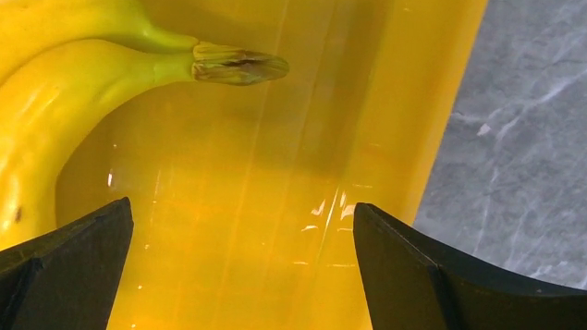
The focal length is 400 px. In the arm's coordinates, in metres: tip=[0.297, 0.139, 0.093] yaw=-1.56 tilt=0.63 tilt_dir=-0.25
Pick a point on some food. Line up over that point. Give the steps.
Food: pixel (21, 18)
Where the gripper would land: (221, 154)
Offset right in the image ≈ -0.076 m
Offset up in the image ≈ 0.069 m
Image right, in the arm's axes = (cos(yaw), sin(yaw)) = (cos(-1.56), sin(-1.56)) = (0.011, -1.000)
Image up, in the arm's axes = (-sin(yaw), cos(yaw)) = (1.000, 0.011)
Move = offset right × image right + offset up × image up = -0.076 × (0.011, -1.000) + 0.069 × (1.000, 0.011) = (0.068, 0.077) m
New position = tip + move = (0.297, 0.139) + (0.068, 0.077) = (0.365, 0.216) m
Distance to move = √(0.068² + 0.077²) = 0.103 m
Lined up to begin with (within 0.02 m)? 0.103 ≥ 0.02, so no
